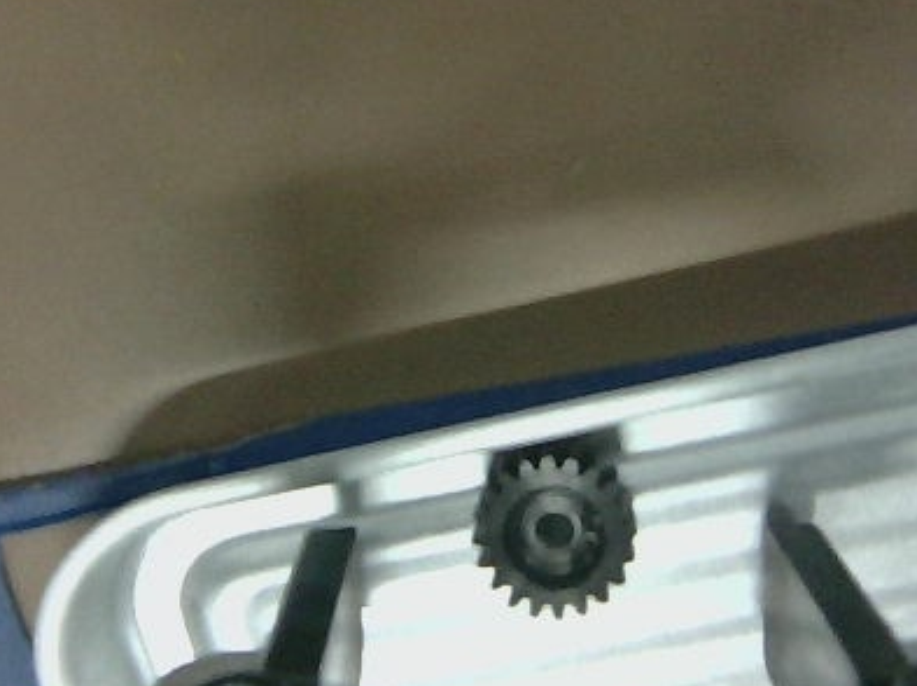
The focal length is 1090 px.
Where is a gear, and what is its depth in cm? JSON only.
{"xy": [554, 521], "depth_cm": 14.5}
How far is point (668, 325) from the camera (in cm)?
15.2
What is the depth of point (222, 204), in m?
0.15
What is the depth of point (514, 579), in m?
0.14
